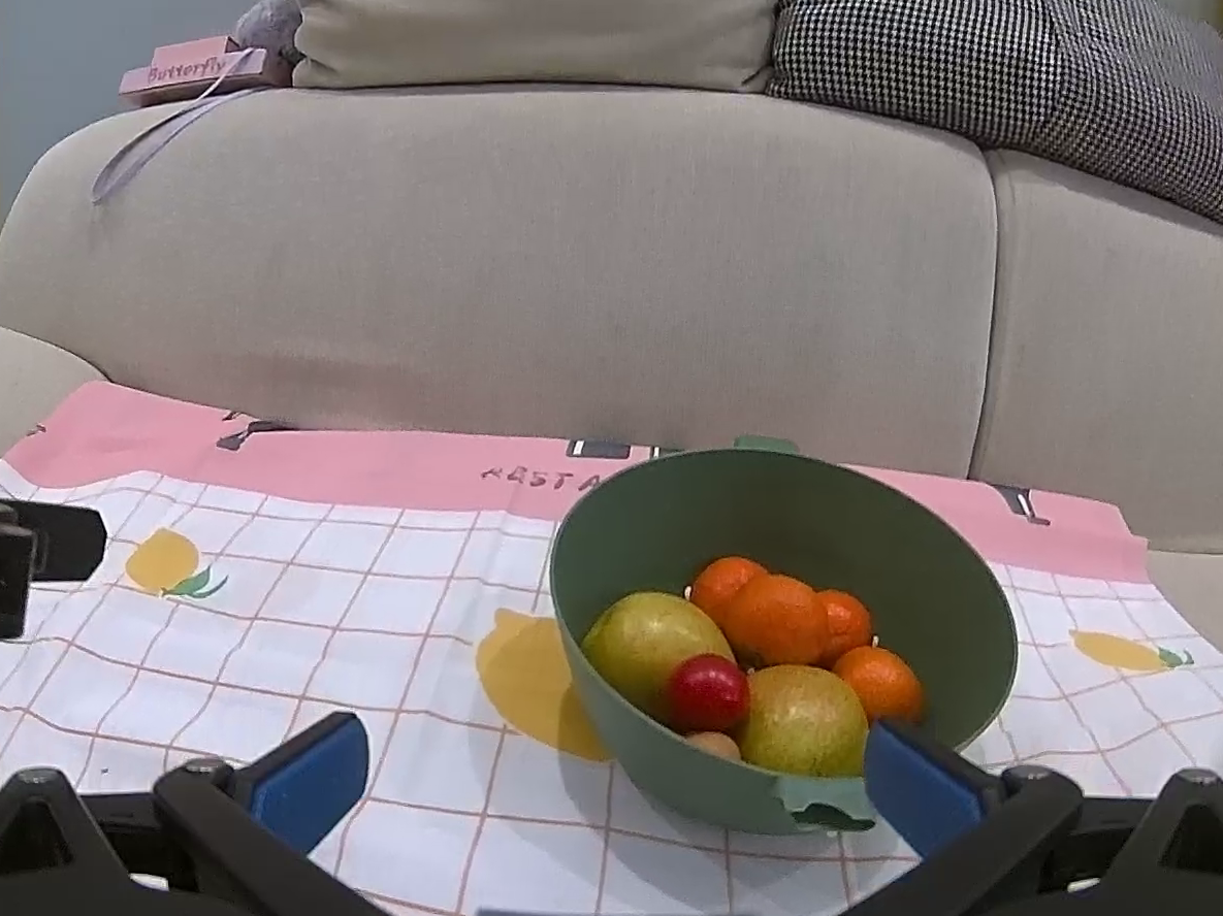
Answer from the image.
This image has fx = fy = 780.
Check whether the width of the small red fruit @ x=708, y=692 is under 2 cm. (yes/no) no
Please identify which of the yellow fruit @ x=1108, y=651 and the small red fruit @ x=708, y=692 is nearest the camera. the small red fruit
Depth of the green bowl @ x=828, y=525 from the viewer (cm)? approximately 38.5 cm
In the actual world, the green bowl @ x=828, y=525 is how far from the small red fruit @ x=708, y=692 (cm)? approximately 14.6 cm
